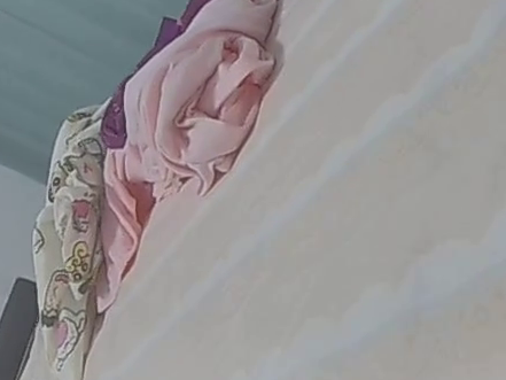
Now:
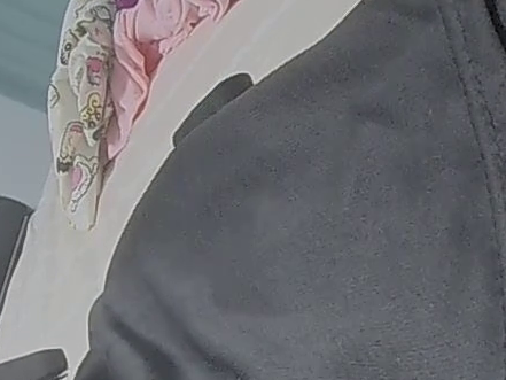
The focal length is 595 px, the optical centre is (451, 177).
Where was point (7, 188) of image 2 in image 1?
[26, 271]
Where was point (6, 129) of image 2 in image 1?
[27, 210]
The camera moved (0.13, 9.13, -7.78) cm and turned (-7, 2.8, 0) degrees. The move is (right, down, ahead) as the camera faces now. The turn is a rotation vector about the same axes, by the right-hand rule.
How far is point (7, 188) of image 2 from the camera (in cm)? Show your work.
In image 1: (26, 271)
Lens distortion: too large to triangulate
Estimated depth ≈ 230.8 cm
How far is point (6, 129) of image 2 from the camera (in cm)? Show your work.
In image 1: (27, 210)
Lens distortion: too large to triangulate
Estimated depth ≈ 236.1 cm
